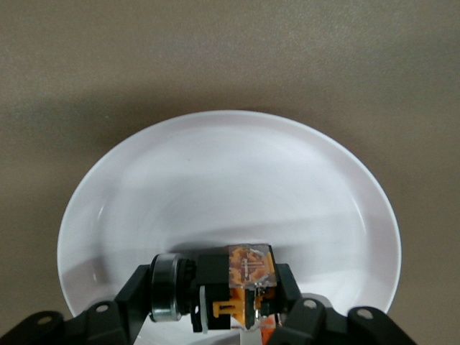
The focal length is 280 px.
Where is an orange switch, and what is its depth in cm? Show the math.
Pixel: (240, 284)
Edge pixels: (238, 320), (259, 244)
Apparent size = sqrt((259 - 238)**2 + (320 - 244)**2) = 79 px
True size ~ 4.1 cm
Depth = focal length * true size / apparent size = 280 * 4.1 / 79 = 14.5 cm
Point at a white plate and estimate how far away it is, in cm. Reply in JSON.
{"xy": [230, 172], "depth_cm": 14.8}
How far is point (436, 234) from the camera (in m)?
0.17
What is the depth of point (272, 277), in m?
0.14
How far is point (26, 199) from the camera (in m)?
0.16
